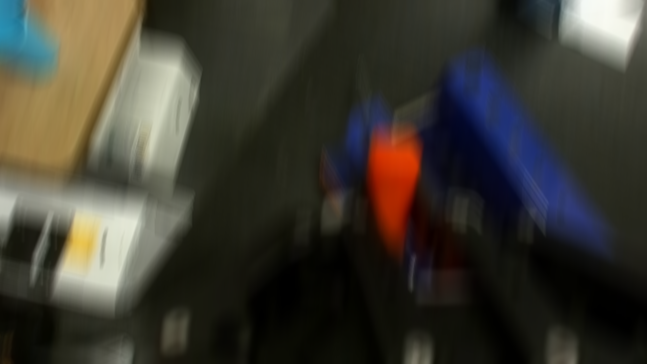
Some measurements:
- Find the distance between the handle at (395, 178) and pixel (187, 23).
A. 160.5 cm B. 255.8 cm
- A
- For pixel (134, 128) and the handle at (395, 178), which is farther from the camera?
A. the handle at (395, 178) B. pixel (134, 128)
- B
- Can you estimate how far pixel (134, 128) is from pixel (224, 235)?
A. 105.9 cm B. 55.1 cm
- A
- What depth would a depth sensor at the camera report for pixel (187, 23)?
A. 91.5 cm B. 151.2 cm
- B
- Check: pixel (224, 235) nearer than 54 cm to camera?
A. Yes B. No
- A
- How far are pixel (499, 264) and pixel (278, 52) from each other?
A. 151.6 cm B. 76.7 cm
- A
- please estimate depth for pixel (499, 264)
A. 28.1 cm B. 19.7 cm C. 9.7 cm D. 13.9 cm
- C
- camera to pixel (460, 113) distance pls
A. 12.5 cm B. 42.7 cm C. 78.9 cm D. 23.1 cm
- D
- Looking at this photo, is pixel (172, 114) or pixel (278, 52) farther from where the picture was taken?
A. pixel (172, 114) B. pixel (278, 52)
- B
